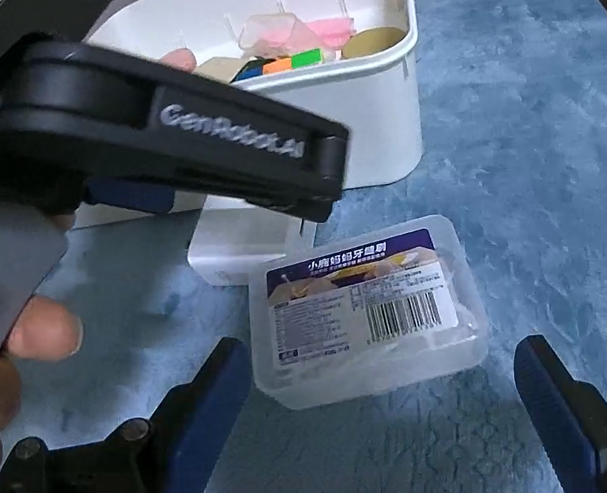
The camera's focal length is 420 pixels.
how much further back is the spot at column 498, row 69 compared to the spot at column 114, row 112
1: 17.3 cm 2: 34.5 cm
1
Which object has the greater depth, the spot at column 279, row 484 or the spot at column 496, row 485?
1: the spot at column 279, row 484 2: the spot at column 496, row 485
1
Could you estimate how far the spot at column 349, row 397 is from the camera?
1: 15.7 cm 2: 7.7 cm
1
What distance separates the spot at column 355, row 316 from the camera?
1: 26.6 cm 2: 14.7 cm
2
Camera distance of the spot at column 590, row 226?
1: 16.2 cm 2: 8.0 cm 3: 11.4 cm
1
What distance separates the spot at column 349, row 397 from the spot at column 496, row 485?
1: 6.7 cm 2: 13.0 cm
1
